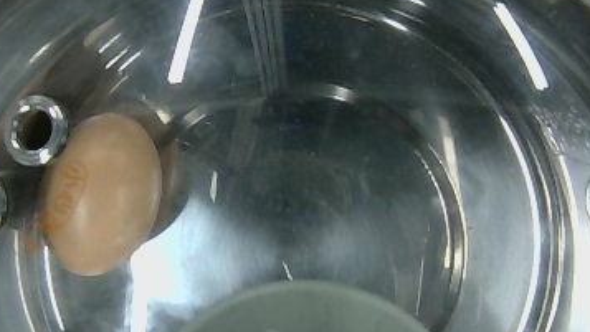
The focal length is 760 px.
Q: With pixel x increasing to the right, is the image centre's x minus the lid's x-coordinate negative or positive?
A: negative
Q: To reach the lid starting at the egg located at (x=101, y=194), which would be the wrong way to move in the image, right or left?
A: left
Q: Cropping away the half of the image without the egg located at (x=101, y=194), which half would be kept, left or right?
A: left
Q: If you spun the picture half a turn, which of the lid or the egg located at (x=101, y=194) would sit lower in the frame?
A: the lid
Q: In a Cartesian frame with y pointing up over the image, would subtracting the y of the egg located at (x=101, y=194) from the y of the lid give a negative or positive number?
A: positive
